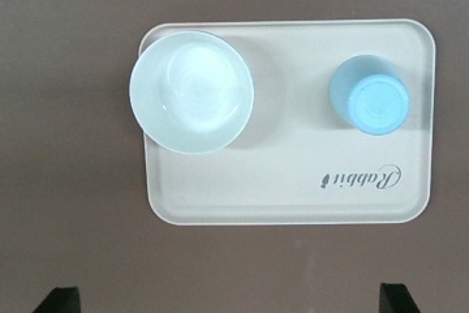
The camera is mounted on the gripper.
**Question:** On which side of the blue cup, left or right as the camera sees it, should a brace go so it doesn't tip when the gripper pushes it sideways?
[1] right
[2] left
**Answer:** [1]

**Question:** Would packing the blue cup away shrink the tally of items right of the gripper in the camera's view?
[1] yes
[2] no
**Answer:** [1]

